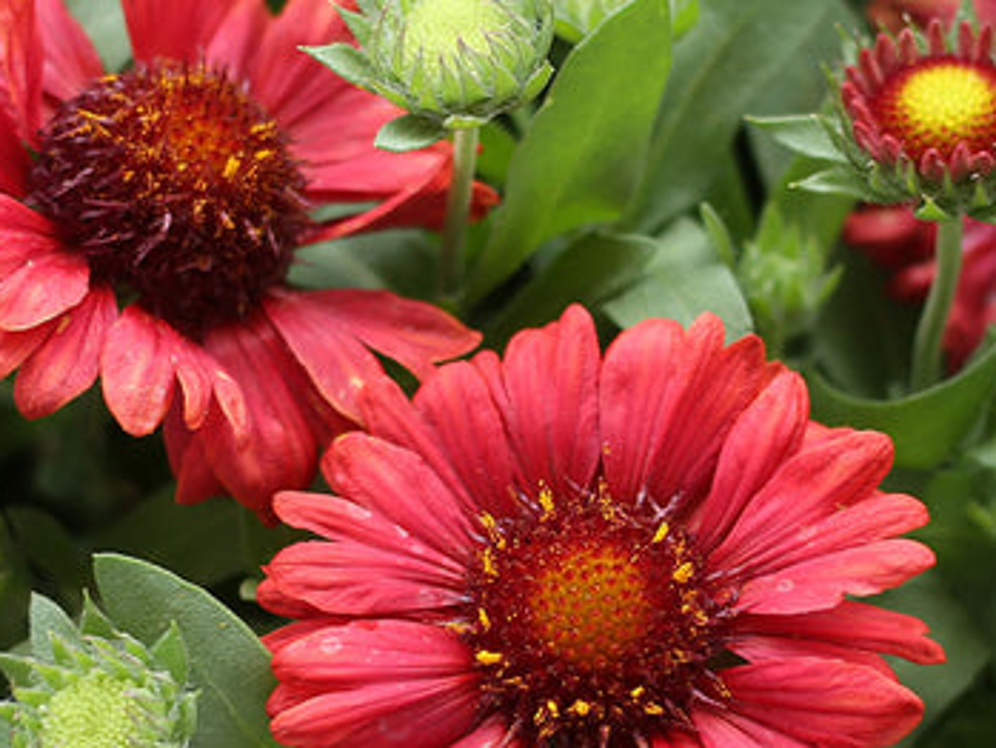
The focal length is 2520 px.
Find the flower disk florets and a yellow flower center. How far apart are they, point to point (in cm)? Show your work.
Flower disk florets: at (175, 189), depth ≈ 29.4 cm
Yellow flower center: at (589, 618), depth ≈ 28.1 cm
Difference across the image ≈ 6.9 cm
Depth difference = 29.4 - 28.1 = 1.3 cm
Distance = √(difference across the image² + depth difference²) = √(6.9² + 1.3²) = 7.0 cm
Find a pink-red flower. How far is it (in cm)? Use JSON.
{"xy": [597, 629], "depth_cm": 28.1}
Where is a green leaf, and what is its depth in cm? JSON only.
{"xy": [221, 686], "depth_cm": 28.3}
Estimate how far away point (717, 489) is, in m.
0.285
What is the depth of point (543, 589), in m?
0.282
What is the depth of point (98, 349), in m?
0.277
